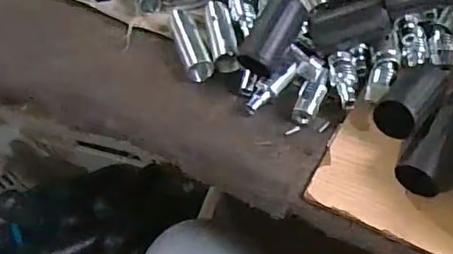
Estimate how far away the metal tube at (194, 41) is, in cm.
45.5
